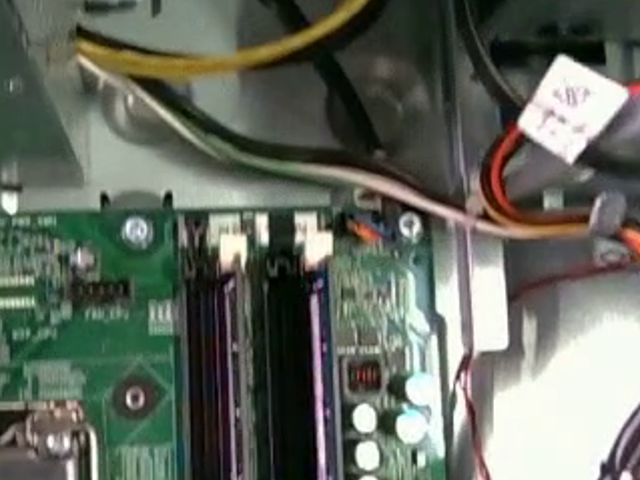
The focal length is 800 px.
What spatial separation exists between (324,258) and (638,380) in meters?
0.109

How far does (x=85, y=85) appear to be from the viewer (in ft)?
0.713

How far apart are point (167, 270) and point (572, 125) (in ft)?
0.338

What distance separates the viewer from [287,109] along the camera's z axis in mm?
231

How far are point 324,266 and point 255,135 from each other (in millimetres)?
52

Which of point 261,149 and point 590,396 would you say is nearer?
point 261,149

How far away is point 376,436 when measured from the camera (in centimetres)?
20.2

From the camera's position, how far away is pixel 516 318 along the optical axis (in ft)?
0.781

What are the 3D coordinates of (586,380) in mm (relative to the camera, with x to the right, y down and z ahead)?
(76, 41, 239)

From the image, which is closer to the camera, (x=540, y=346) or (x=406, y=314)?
(x=406, y=314)

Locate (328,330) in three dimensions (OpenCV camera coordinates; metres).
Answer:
(0.002, 0.022, 0.195)

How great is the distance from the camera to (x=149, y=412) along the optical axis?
0.199m

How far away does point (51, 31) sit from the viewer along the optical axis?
155 mm

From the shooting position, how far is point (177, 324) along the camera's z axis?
0.204 m

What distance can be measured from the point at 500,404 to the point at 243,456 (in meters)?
0.079

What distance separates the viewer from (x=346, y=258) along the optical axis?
21.7cm

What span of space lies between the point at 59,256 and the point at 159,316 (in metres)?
0.031

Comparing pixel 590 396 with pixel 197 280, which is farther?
pixel 590 396

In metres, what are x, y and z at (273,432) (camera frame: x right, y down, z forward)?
(-0.012, 0.049, 0.199)

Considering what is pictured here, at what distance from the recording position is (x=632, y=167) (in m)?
0.163

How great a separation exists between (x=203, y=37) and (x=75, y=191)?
2.29 inches
